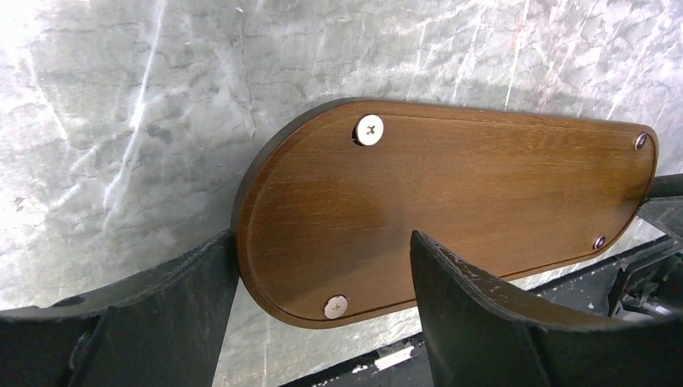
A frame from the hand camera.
(1) what depth is pixel column 362, row 57 at
(in cm)
Solution: 15.3 centimeters
(2) I'd like to know which is nearer the camera: pixel column 50, row 120 or pixel column 362, row 25.
Solution: pixel column 50, row 120
(3) Which one is more in the foreground, pixel column 510, row 18 or pixel column 630, row 199?
Solution: pixel column 510, row 18
(4) How far away does pixel column 57, row 119 sit from the point where this was shot (cm)?
Solution: 11.1 centimeters
(5) Let me know the depth of pixel column 168, row 28. (in cm)
Solution: 11.7 centimeters
